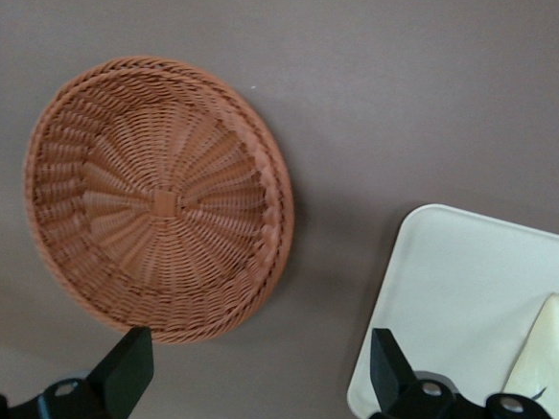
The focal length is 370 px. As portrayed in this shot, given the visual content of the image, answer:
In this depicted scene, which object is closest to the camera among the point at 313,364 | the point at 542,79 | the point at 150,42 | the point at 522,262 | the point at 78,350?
the point at 542,79

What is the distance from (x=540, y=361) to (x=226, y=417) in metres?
0.366

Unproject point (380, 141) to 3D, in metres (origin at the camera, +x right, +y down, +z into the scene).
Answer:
(0.103, -0.069, 0.376)

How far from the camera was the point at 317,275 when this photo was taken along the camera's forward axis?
41.4 centimetres

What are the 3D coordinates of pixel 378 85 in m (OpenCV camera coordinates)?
(0.099, -0.123, 0.368)

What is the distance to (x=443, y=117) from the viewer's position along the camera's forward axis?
1.185 feet

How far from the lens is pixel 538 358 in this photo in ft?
1.202

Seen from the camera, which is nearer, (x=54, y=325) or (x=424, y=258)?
(x=424, y=258)

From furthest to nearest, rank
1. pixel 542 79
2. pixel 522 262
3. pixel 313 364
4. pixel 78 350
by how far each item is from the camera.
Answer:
1. pixel 78 350
2. pixel 313 364
3. pixel 522 262
4. pixel 542 79

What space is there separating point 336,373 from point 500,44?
38.6 centimetres

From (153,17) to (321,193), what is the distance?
0.257m

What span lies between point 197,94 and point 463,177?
0.904 ft

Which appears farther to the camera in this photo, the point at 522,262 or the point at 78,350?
the point at 78,350

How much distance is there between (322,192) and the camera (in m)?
0.396

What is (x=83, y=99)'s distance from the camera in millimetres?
380

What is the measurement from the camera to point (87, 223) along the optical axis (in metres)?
0.444

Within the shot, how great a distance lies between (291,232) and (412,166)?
0.469 feet

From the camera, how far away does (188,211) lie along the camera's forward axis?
1.356ft

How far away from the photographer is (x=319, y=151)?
39.0 cm

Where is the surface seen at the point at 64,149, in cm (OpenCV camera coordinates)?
(-23.2, -6.5, 40.9)

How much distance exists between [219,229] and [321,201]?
0.382 ft

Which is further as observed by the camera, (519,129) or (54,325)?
(54,325)

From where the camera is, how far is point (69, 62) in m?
0.426
